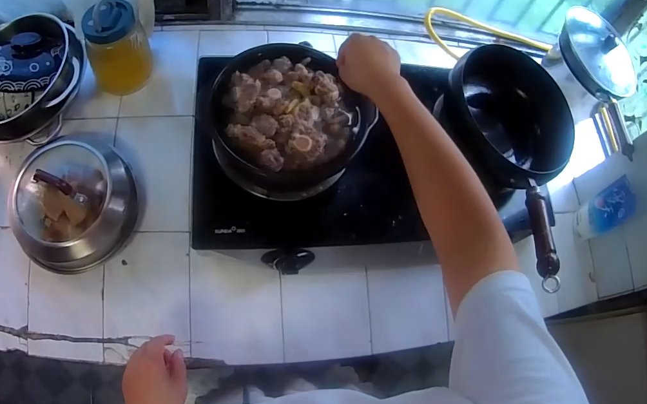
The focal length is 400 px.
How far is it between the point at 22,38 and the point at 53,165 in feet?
0.862

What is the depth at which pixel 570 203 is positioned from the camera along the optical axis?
33.73 inches

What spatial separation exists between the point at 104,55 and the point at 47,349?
1.776 feet

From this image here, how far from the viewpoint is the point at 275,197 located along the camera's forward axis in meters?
0.619

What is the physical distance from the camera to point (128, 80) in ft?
2.203

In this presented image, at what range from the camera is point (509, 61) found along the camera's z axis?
706mm

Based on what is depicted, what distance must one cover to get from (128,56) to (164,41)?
0.501 feet

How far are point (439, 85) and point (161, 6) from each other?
618 millimetres

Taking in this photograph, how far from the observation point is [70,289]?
1.868ft

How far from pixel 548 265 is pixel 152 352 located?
1.721 ft

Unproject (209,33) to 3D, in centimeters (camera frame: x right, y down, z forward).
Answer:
(-24.3, -36.6, 78.0)

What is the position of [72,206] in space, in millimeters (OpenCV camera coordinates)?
(-408, 14, 558)

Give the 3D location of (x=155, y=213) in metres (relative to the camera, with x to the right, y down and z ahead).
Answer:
(-0.282, 0.023, 0.631)

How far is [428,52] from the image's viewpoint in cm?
90.6

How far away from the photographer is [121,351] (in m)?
0.562

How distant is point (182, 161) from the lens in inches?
26.79

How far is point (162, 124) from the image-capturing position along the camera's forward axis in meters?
0.702
